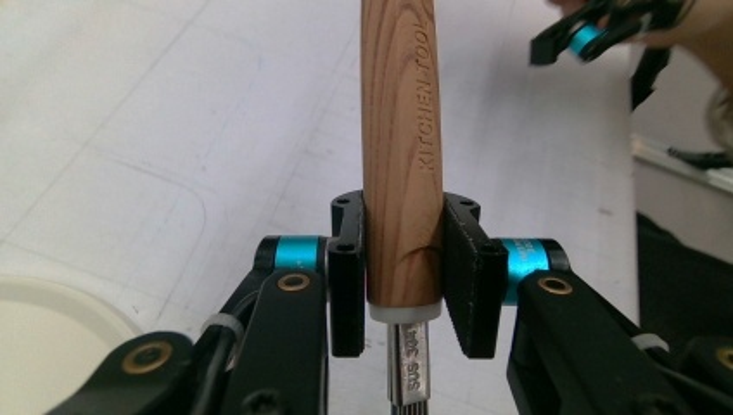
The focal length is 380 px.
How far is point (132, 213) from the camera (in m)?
0.225
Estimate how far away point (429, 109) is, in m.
0.083
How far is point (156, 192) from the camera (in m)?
0.234
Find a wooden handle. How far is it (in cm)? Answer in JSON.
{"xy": [400, 108], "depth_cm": 8.0}
